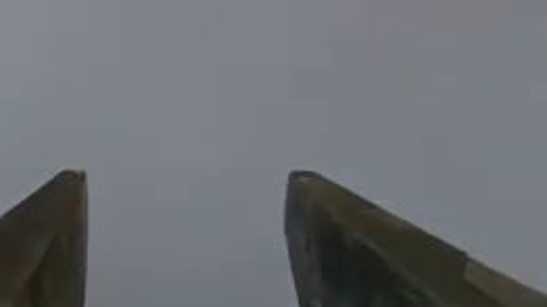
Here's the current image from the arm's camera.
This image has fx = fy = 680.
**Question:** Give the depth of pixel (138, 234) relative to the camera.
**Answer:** 9.8 inches

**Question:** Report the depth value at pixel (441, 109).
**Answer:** 10.7 inches

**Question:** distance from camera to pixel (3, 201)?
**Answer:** 9.6 inches

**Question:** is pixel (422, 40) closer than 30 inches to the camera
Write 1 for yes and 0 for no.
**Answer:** 1

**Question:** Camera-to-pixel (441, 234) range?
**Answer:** 10.3 inches

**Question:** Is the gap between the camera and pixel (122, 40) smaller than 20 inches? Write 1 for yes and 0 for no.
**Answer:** 1

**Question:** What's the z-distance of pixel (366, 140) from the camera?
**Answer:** 10.5 inches

